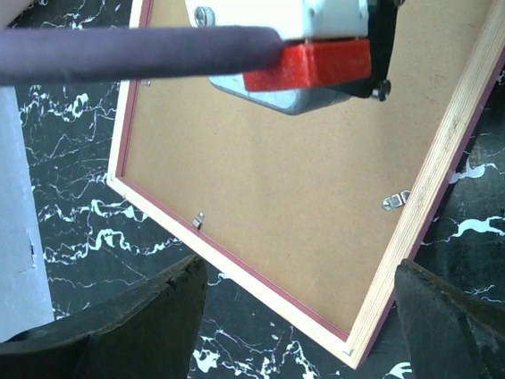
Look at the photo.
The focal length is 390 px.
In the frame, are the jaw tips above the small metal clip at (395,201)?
no

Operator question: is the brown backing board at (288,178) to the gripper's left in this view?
yes

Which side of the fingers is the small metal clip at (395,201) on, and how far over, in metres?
0.062 metres right

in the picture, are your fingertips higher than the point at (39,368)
yes

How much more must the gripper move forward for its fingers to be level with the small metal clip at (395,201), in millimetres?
91 millimetres

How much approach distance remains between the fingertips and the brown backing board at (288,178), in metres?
0.136 metres

